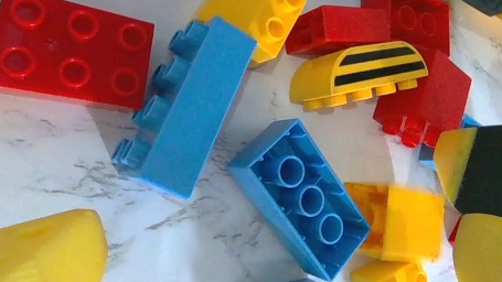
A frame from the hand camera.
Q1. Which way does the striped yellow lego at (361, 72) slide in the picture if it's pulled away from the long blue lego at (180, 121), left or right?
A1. Right.

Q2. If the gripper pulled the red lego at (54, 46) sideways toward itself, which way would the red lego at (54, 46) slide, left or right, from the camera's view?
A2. Right.

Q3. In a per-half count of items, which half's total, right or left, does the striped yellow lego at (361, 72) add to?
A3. Right.

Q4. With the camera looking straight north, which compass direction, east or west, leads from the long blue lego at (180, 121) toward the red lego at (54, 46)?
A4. West.

